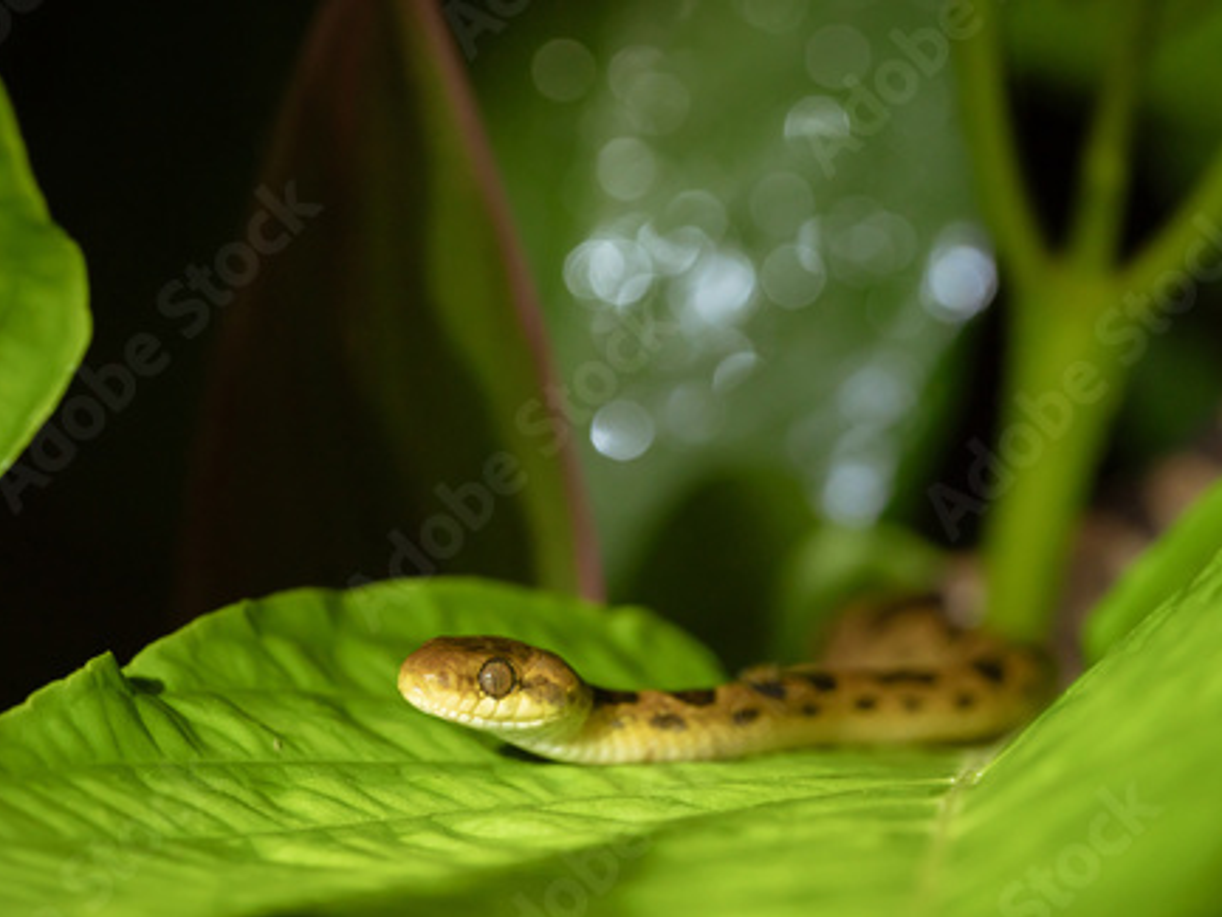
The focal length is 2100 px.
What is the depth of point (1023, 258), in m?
0.301
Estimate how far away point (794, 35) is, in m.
0.349
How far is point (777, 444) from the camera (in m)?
0.345
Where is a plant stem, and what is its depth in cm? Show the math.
Location: (1048, 441)
Opposite edges: (1017, 639), (1076, 269)
Apparent size = √((1076 − 1017)² + (639 − 269)²) = 375 px
Physical size ≈ 5.5 cm
Depth = focal length × physical size ÷ apparent size = 2100 × 5.5 ÷ 375 = 30.8 cm
